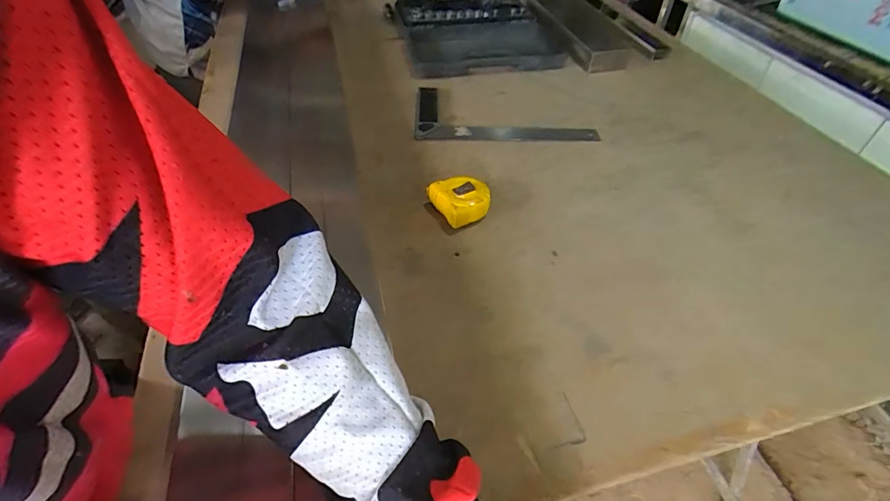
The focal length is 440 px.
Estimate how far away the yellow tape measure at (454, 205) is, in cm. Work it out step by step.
Edge pixels: (427, 197), (491, 197)
Actual size ~ 9.6 cm
Apparent size = 491 - 427 = 64 px
Depth = focal length * actual size / apparent size = 440 * 9.6 / 64 = 66.0 cm
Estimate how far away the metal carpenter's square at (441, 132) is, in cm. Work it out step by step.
Edge pixels: (414, 129), (598, 132)
Actual size ~ 36.3 cm
Apparent size = sqrt((598 - 414)**2 + (132 - 129)**2) = 184 px
Depth = focal length * actual size / apparent size = 440 * 36.3 / 184 = 86.8 cm
